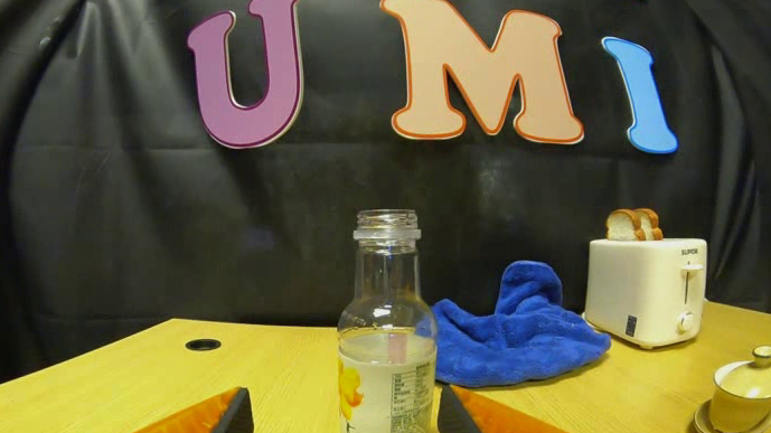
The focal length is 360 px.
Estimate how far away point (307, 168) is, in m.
0.53
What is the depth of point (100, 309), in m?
0.56
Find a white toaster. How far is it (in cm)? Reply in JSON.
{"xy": [645, 273], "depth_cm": 33.2}
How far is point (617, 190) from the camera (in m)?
0.49
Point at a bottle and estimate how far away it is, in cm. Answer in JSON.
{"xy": [386, 320], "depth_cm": 17.8}
